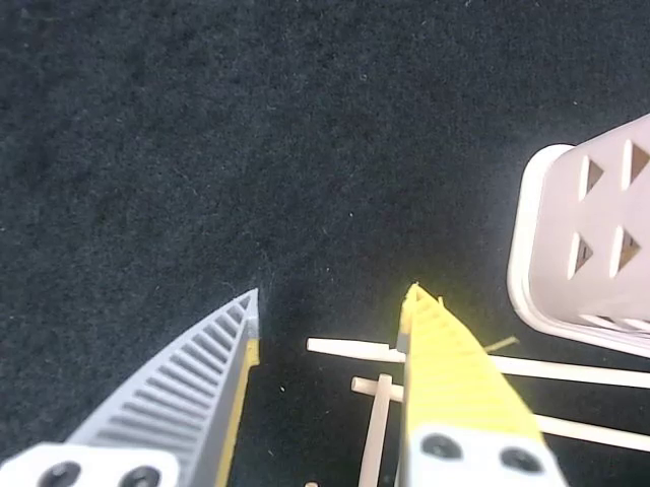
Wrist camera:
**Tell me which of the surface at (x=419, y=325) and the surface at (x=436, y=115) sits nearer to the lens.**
The surface at (x=419, y=325), it seems.

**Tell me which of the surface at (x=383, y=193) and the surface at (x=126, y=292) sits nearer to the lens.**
The surface at (x=126, y=292), it seems.

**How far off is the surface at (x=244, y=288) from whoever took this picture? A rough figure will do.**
Somewhere near 151 millimetres.

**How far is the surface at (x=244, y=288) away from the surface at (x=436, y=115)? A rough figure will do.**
About 96 millimetres apart.

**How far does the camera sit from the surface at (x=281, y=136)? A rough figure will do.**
It's about 161 millimetres away.

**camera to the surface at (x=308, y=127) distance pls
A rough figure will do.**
The depth is 163 millimetres.

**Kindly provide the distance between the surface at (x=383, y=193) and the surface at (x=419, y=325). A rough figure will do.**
About 62 millimetres, straight-line.

